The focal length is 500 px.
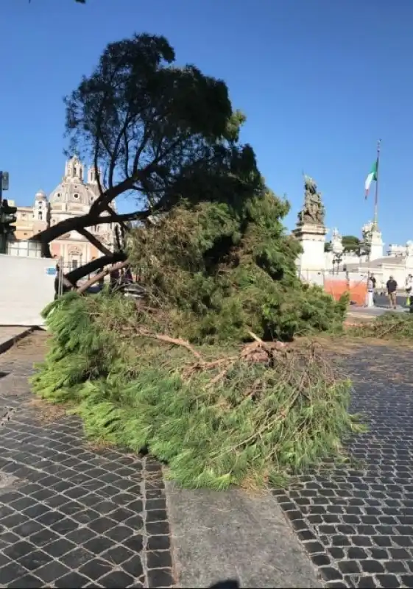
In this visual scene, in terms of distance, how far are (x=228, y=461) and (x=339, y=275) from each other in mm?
26248

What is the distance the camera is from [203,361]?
4.66 metres

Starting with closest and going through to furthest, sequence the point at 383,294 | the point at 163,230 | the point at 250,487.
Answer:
1. the point at 250,487
2. the point at 163,230
3. the point at 383,294

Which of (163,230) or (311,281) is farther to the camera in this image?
(311,281)

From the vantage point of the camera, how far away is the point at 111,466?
167 inches

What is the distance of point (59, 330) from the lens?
606 centimetres

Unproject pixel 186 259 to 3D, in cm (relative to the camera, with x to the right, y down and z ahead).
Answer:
(-37, -65, 940)

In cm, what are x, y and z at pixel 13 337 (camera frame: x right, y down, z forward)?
(-411, 92, 1070)

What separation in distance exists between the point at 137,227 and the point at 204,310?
2.50 m

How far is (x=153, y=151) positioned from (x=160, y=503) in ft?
32.4

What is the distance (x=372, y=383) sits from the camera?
804 cm

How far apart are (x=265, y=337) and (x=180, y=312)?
423 cm

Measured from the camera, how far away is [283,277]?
39.5 ft

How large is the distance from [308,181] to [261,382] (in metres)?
26.3

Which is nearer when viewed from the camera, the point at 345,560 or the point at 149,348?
the point at 345,560

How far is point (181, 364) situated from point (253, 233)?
22.3 feet

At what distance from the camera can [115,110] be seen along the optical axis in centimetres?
1238

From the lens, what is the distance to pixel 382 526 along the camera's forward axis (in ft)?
10.7

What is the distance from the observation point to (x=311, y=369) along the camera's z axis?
459 centimetres

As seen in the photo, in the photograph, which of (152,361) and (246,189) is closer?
(152,361)

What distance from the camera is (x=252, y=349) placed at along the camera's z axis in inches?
194

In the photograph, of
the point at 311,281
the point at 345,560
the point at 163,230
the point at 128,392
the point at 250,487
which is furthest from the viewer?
the point at 311,281

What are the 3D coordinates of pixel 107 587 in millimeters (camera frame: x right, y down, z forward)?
(-512, 1523, 2607)
